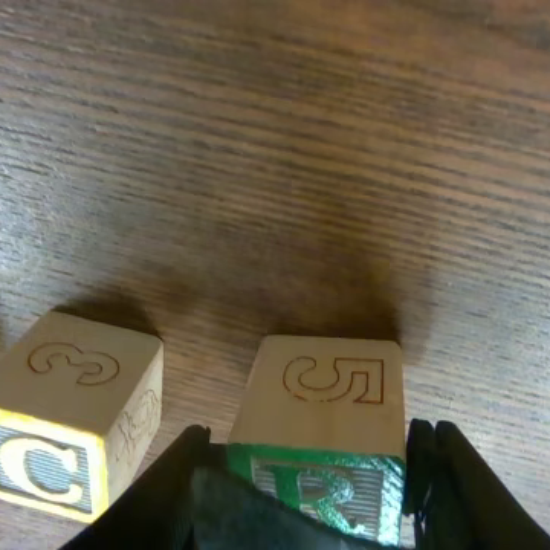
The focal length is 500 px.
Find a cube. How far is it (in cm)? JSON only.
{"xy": [58, 411], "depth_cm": 9.4}
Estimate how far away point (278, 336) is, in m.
0.107
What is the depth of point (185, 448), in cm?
8.0
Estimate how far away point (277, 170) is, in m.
0.091
